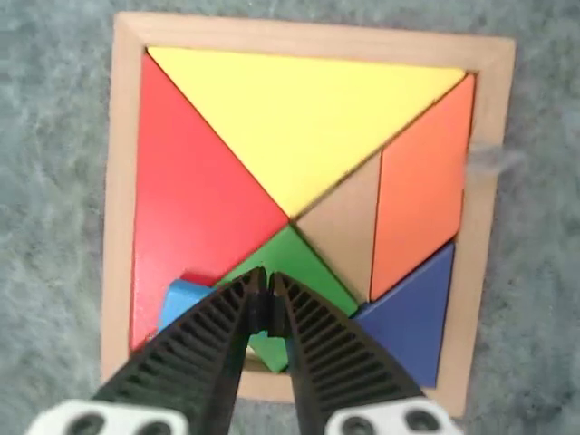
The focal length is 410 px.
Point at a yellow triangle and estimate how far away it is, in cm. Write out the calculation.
Pixel: (299, 119)
Edge pixels: (294, 217), (306, 57)
Span in the image = sqrt((306 - 294)^2 + (217 - 57)^2) = 160 px
Physical span: about 5.4 cm
Depth = focal length * physical span / span in the image = 410 * 5.4 / 160 = 13.8 cm
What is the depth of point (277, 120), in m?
0.138
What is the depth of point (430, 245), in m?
0.138
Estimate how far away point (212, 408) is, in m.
0.083
